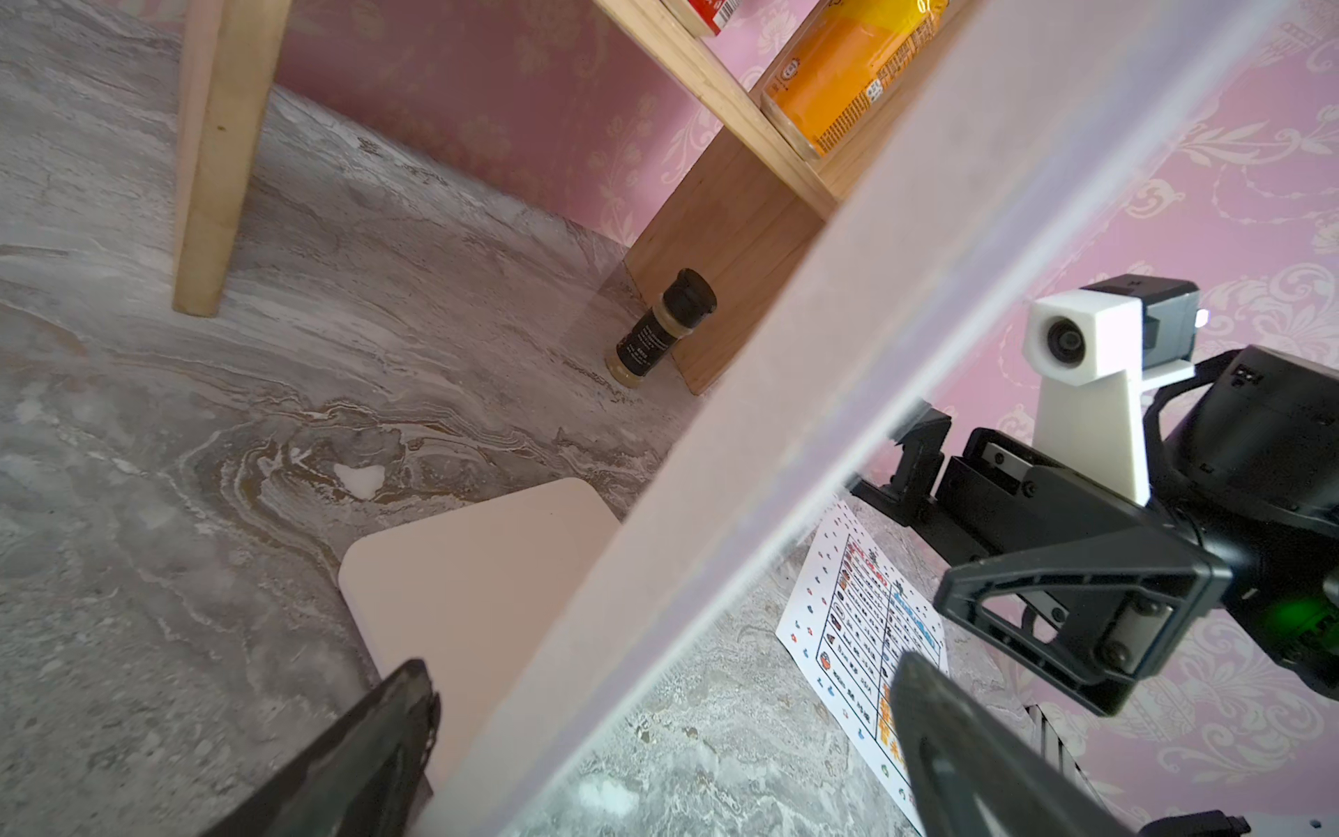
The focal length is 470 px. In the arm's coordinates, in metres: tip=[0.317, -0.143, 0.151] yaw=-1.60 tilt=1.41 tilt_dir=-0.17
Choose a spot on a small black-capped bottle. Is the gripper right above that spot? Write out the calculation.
Small black-capped bottle: pixel (685, 303)
Spot straight below the gripper: (402, 824)
Error right in the image ≈ 0.061 m
Error up in the image ≈ 0.300 m
Image right, in the arm's axes = (cos(yaw), sin(yaw)) = (cos(-1.60), sin(-1.60)) = (-0.029, -1.000)
Image up, in the arm's axes = (-sin(yaw), cos(yaw)) = (1.000, -0.029)
Move = error right * image right + error up * image up = 0.061 * (-0.029, -1.000) + 0.300 * (1.000, -0.029) = (0.298, -0.070) m
Target = tip + move = (0.317, -0.143) + (0.298, -0.070) = (0.615, -0.213) m
Distance to move = sqrt(0.298^2 + (-0.070)^2) = 0.306 m
Lined up (within 0.02 m)? 0.306 >= 0.02, so no
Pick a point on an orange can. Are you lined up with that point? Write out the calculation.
Orange can: pixel (867, 36)
Spot straight below the gripper: (402, 824)
Error right in the image ≈ 0.043 m
Error up in the image ≈ 0.321 m
Image right, in the arm's axes = (cos(yaw), sin(yaw)) = (cos(-1.60), sin(-1.60)) = (-0.029, -1.000)
Image up, in the arm's axes = (-sin(yaw), cos(yaw)) = (1.000, -0.029)
Move = error right * image right + error up * image up = 0.043 * (-0.029, -1.000) + 0.321 * (1.000, -0.029) = (0.320, -0.052) m
Target = tip + move = (0.317, -0.143) + (0.320, -0.052) = (0.637, -0.195) m
Distance to move = sqrt(0.320^2 + (-0.052)^2) = 0.324 m
Lined up (within 0.02 m)? 0.324 >= 0.02, so no
